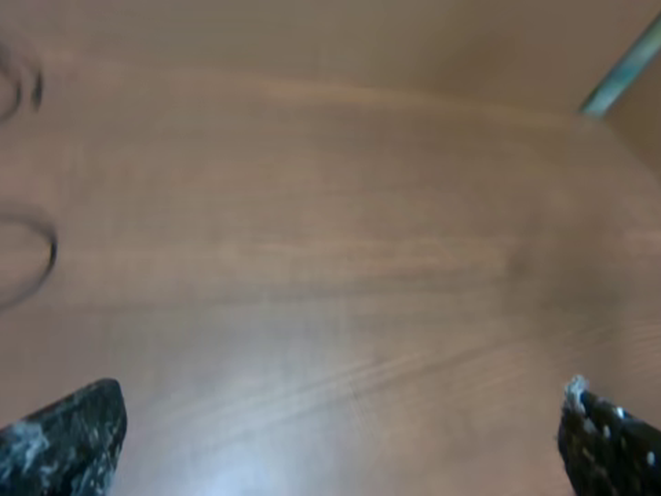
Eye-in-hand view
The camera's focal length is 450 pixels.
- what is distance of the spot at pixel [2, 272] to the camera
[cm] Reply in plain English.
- The z-distance from the camera to the spot at pixel [2, 272] is 43.3 cm.
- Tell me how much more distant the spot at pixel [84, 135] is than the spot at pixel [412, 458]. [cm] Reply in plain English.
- Along the optical axis, the spot at pixel [84, 135] is offset behind the spot at pixel [412, 458] by 13.5 cm.
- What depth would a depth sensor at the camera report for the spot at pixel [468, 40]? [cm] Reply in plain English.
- Measured from the camera, the spot at pixel [468, 40] is 82.3 cm away.
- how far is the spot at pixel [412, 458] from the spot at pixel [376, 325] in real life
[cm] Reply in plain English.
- From the spot at pixel [376, 325] to the spot at pixel [412, 458] it is 14.4 cm.
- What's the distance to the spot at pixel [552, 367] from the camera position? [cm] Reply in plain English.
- The scene depth at the spot at pixel [552, 367] is 54.5 cm.
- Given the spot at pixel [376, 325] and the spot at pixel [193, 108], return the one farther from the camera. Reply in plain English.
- Of the spot at pixel [376, 325] and the spot at pixel [193, 108], the one farther from the camera is the spot at pixel [193, 108].
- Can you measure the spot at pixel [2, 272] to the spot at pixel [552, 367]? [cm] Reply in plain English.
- The segment joining the spot at pixel [2, 272] and the spot at pixel [552, 367] has a length of 61.3 cm.
